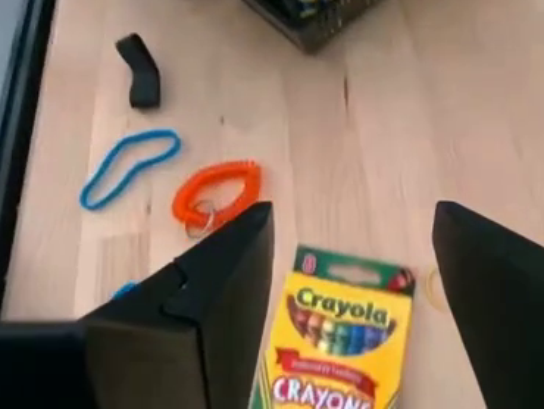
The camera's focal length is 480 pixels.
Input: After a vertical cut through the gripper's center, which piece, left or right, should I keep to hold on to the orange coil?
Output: Left
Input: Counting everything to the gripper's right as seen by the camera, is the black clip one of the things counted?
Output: No
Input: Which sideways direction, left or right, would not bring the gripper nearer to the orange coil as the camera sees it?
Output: Right
